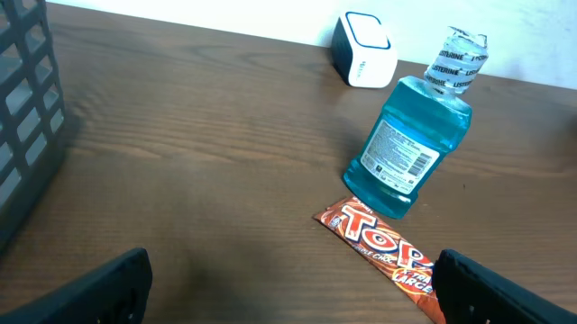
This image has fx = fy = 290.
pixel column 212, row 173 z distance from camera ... 303 mm.
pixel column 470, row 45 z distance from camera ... 207 mm.
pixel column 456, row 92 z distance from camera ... 229 mm.
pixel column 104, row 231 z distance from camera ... 234 mm.
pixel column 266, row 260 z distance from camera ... 247 mm.
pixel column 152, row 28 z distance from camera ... 503 mm.
